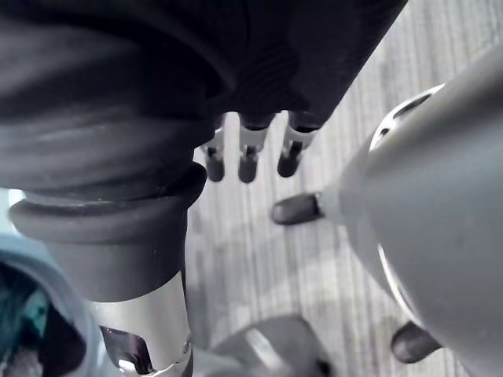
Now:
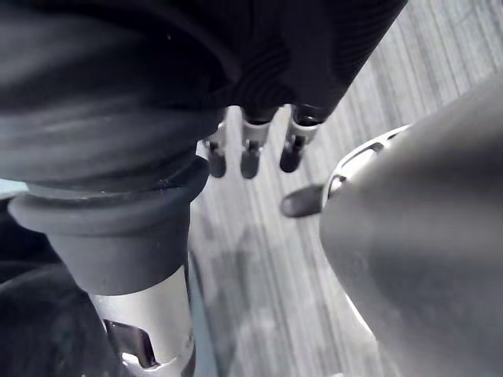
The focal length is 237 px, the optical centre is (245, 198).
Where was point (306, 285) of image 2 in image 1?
[285, 292]
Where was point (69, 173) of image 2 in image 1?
on the gripper
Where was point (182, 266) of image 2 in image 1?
on the gripper
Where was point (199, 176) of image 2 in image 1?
on the gripper
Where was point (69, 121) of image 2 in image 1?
on the gripper
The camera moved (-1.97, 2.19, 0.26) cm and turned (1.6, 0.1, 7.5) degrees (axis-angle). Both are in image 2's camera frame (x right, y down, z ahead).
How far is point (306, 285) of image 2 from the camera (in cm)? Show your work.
Match in image 1: (285, 292)
Lens distortion: small
Corrected for the turn = (285, 292) rotated by (-1.6, -0.1, -7.5) degrees = (298, 294)
Parallax in y = 294 − 285 = 9 px, too small to triangulate
Depth ≈ 58.6 cm
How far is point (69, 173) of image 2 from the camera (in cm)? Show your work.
Match in image 1: it moves with the camera, so can't triangulate
Depth ≈ 4.9 cm
